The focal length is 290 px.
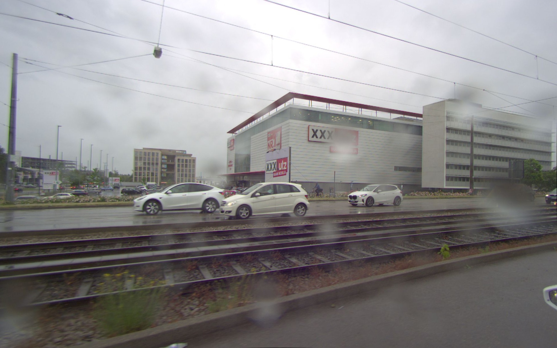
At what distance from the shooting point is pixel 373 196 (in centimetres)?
2042

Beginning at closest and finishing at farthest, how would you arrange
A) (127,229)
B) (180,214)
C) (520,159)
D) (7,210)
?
(127,229)
(180,214)
(7,210)
(520,159)

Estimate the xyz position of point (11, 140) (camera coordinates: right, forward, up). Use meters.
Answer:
(-21.81, 23.12, 2.74)

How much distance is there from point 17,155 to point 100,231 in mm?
21945

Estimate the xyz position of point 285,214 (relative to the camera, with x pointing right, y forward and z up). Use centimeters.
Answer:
(24, 1313, -171)

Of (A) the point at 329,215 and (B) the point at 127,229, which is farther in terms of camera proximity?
(A) the point at 329,215

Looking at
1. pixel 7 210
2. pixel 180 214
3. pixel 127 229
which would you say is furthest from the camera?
pixel 7 210

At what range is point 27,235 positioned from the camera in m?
8.26

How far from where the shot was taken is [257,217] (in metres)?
11.4

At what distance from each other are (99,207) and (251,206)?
51.2 feet

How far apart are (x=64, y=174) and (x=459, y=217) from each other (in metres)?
92.4

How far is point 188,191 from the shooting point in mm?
15080

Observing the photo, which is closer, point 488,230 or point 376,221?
point 488,230

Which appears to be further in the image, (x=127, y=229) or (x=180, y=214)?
(x=180, y=214)

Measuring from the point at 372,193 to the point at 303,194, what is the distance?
345 inches

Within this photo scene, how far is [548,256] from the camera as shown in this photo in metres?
5.70

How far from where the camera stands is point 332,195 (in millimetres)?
31651

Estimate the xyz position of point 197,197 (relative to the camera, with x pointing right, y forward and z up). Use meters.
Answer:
(-4.41, 15.25, -1.10)

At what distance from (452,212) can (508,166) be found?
4161cm

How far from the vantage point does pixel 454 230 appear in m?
9.88

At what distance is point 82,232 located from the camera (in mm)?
8833

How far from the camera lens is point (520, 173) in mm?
56627

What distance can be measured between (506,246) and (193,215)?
42.7 feet
